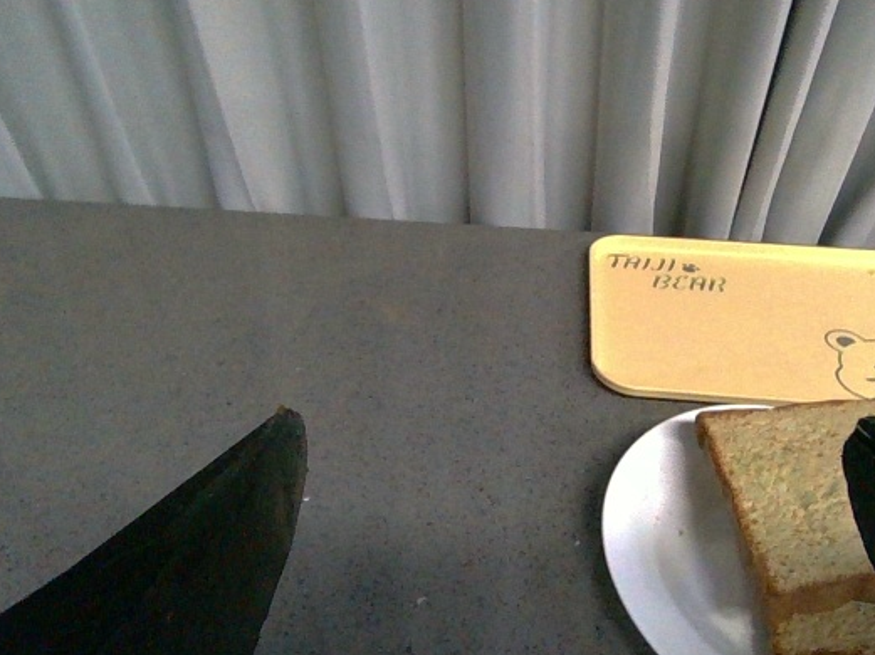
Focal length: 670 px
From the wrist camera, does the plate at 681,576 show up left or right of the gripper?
right
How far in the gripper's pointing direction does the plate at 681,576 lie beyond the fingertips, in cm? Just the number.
14.8
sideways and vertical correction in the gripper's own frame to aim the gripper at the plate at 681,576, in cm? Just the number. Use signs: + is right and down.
[8.0, 23.0]
